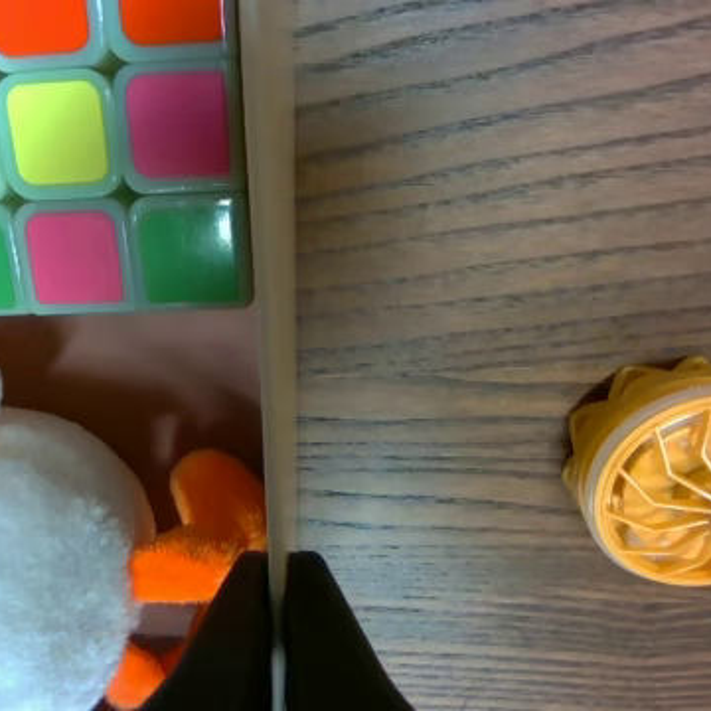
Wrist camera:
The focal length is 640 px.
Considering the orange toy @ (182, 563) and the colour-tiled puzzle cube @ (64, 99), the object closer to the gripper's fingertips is the orange toy.
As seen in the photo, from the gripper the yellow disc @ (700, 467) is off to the right.
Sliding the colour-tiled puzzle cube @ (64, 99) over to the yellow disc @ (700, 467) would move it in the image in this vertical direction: down.
